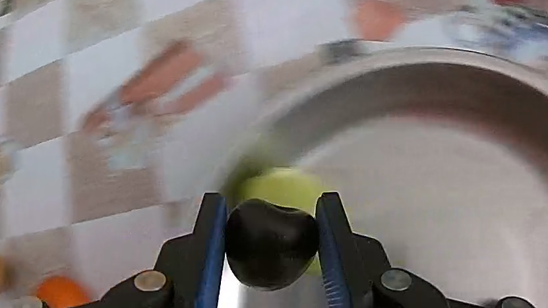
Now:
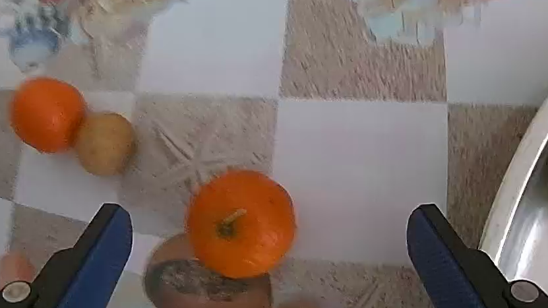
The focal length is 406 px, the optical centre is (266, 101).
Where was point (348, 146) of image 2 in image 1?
[112, 246]
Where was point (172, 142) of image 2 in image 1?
[28, 264]
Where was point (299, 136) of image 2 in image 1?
[86, 247]
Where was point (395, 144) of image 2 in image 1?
[137, 239]
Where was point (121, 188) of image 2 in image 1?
[9, 298]
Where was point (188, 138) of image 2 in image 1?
[34, 260]
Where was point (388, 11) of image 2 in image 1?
[121, 148]
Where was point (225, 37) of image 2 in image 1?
[39, 191]
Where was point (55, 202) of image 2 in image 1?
out of view
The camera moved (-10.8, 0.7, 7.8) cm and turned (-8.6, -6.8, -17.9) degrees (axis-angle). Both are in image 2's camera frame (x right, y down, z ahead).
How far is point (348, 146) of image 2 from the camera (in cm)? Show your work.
In image 1: (112, 246)
Lens distortion: too large to triangulate
Depth by eye ~ 14.6 cm
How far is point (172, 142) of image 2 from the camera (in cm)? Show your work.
In image 1: (28, 264)
Lens distortion: too large to triangulate
Depth by eye ~ 16.3 cm
